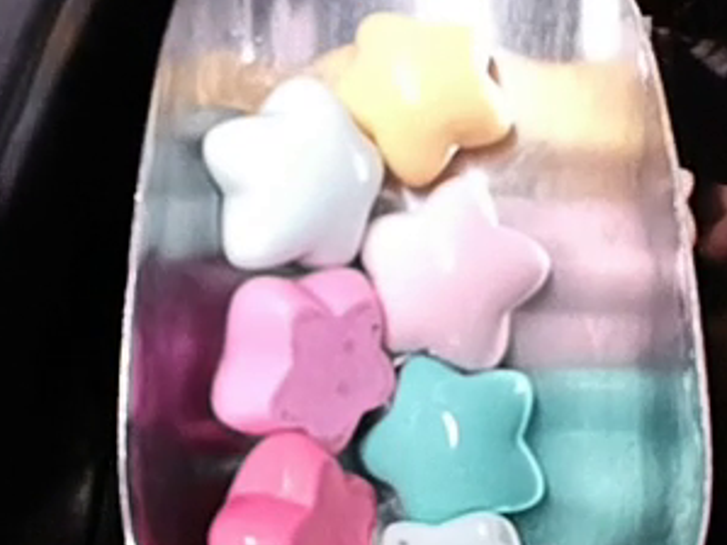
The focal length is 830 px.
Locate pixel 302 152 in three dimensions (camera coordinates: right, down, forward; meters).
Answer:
(-0.007, -0.015, 0.099)

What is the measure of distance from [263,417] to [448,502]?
0.081 ft

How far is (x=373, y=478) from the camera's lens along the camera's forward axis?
98mm

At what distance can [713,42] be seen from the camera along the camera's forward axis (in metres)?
0.154

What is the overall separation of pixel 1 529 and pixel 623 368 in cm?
7.3

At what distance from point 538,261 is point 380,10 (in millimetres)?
42

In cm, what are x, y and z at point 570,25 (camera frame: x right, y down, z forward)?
(2.8, -3.5, 10.9)

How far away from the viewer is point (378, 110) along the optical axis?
10.7 cm

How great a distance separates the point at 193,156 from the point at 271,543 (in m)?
0.045

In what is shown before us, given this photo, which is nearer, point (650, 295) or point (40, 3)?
point (40, 3)

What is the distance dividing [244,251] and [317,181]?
0.012m

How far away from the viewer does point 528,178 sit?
11.1 centimetres

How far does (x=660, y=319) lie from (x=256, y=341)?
0.047 meters

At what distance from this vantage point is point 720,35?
0.497 feet

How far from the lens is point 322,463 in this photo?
0.090 metres

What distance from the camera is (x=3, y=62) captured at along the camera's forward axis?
0.221 ft

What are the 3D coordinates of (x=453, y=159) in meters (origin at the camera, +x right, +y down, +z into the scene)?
(0.012, -0.016, 0.113)

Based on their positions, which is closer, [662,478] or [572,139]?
[662,478]

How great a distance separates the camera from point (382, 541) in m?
0.094

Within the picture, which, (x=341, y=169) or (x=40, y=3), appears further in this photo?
(x=341, y=169)

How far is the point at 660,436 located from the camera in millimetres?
87
